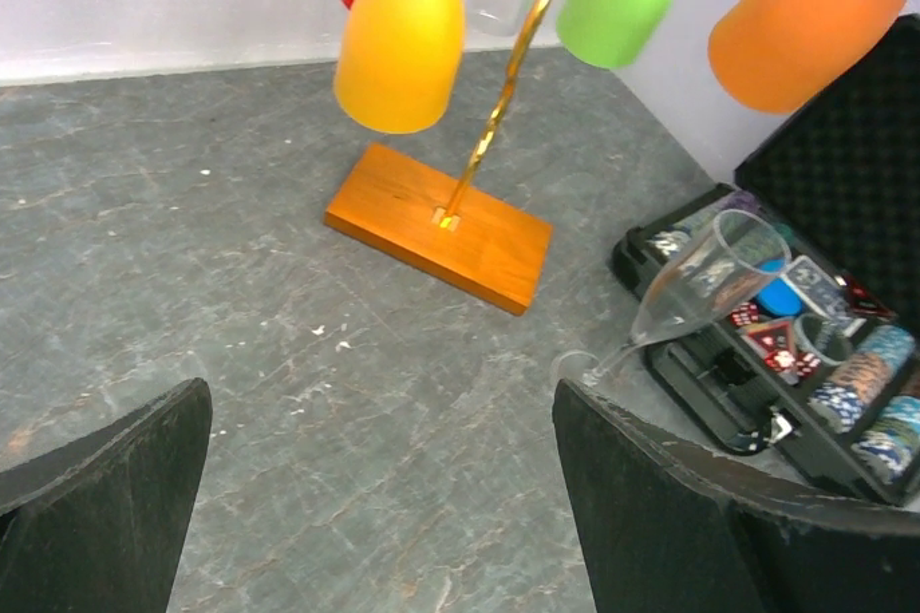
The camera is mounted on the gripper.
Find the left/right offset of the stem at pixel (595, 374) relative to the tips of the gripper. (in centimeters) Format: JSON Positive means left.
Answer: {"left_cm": -19.4}
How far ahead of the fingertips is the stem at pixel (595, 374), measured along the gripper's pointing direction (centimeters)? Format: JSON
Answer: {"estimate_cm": 22.7}
